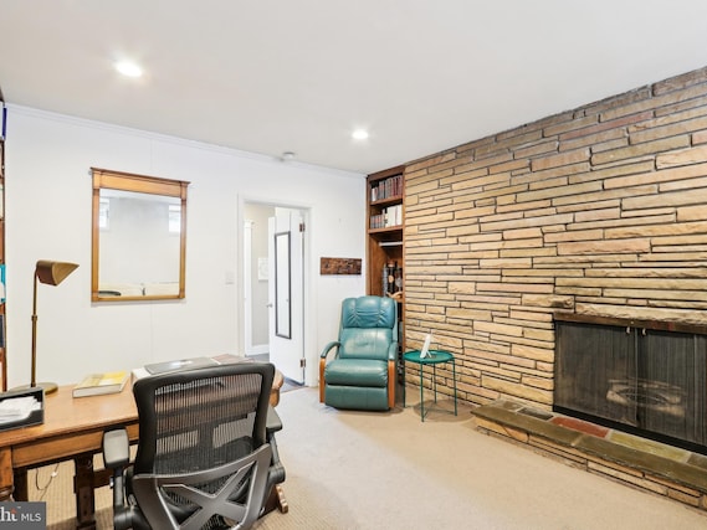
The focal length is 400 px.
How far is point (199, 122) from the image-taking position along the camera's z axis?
3.19 m

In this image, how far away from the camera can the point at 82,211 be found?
313cm

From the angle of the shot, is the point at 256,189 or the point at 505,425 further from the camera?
the point at 256,189

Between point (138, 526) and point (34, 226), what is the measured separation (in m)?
2.56

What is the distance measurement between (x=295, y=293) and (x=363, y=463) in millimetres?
2366

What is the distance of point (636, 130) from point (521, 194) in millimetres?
887

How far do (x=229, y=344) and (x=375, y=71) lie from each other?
106 inches

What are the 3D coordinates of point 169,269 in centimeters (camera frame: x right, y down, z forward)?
(-160, 4, 349)

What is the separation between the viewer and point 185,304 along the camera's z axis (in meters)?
3.58

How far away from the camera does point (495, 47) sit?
84.7 inches

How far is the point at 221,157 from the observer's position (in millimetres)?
3813

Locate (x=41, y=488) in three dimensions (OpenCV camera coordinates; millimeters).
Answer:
(-1850, 1328, 2390)

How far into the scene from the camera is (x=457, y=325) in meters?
3.85

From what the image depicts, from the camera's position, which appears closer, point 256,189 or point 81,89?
point 81,89

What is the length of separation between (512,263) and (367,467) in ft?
6.51

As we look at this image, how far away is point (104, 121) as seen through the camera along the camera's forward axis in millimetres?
3155

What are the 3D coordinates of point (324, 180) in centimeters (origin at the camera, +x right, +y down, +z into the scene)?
(-32, -96, 456)

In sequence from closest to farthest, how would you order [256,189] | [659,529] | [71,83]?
1. [659,529]
2. [71,83]
3. [256,189]

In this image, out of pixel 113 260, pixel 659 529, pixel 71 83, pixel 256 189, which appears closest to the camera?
pixel 659 529

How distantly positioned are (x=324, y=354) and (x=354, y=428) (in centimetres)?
76

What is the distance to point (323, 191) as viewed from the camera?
455 cm

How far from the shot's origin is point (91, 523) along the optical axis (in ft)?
6.45

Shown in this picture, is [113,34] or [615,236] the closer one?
[113,34]
